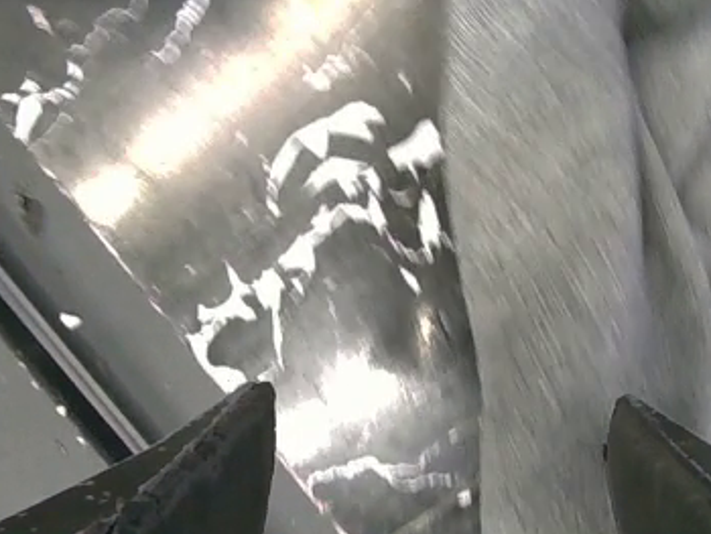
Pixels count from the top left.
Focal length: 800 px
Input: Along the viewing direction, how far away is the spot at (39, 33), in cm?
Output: 23.0 centimeters, roughly.
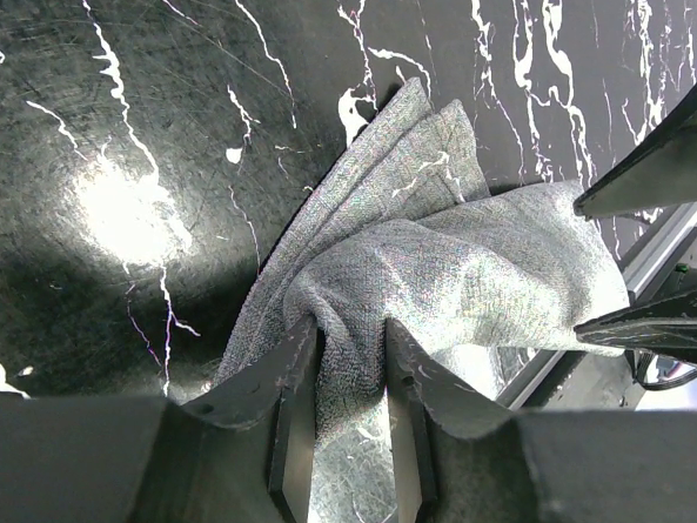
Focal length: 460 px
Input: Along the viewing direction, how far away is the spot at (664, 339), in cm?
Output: 18.5 centimeters, roughly.
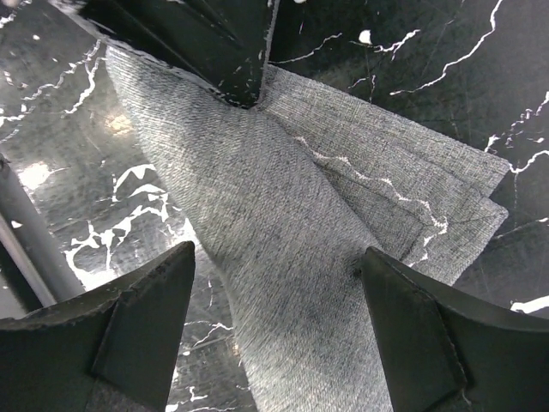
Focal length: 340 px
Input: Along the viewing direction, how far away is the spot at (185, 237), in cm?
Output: 18.2 centimeters, roughly.
